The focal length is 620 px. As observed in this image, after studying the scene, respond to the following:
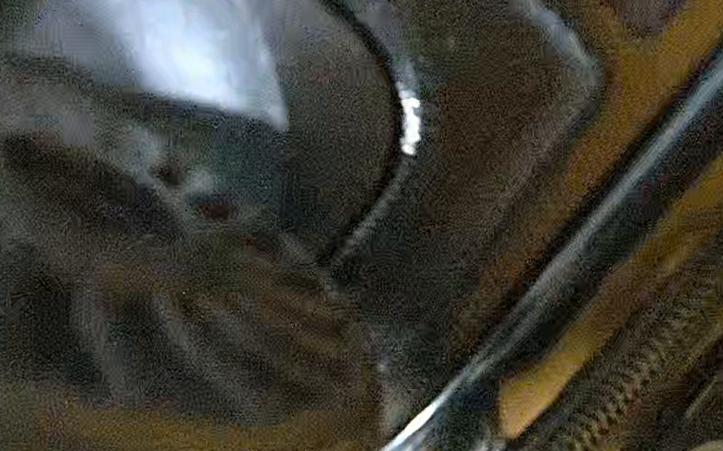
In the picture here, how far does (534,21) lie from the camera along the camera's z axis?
7.1 cm

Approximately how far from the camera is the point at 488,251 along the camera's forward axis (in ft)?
0.289

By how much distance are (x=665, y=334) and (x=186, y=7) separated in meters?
0.080

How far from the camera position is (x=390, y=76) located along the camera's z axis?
74 millimetres

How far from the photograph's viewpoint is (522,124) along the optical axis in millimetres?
79

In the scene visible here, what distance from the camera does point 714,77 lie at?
0.264 feet

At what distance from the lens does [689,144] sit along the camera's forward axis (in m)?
0.083

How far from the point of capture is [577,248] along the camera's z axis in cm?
9.0

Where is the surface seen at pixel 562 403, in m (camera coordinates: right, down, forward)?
(0.033, 0.027, 0.097)

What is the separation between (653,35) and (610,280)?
35 mm

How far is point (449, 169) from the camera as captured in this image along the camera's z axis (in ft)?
0.265

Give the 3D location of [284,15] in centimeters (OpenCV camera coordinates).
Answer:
(-0.7, -2.1, 7.0)

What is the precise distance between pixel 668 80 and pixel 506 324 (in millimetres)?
41

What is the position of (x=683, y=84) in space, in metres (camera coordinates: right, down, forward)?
(0.045, -0.019, 0.082)

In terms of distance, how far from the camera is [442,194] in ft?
0.271
